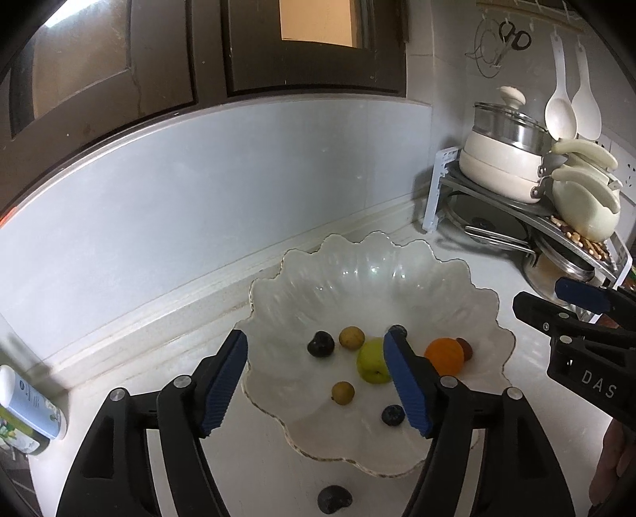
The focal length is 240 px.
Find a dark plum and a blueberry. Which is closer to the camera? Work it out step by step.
Dark plum: pixel (320, 344), depth ≈ 24.6 cm
Blueberry: pixel (393, 415), depth ≈ 18.8 cm
Depths: 18.8 < 24.6
Closer: blueberry
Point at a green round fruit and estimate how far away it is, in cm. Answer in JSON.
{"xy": [371, 361], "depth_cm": 20.8}
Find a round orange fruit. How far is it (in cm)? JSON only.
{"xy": [443, 356], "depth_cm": 21.1}
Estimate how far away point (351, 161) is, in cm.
33.0
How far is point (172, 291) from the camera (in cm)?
27.0
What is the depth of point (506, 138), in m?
0.25
